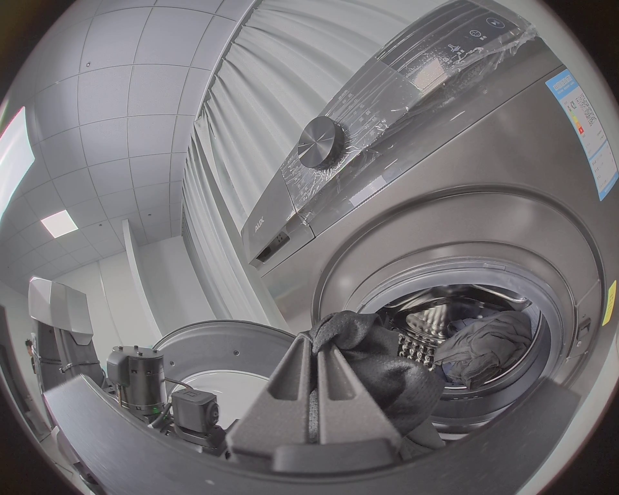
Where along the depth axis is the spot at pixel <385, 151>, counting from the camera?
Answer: 13.6 centimeters
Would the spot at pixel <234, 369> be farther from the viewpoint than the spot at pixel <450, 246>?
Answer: yep
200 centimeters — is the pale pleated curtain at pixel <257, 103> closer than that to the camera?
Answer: yep
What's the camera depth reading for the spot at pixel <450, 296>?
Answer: 36.6 centimeters
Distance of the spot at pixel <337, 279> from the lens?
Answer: 24.0 centimeters
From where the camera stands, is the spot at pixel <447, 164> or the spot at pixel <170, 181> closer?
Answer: the spot at pixel <447, 164>
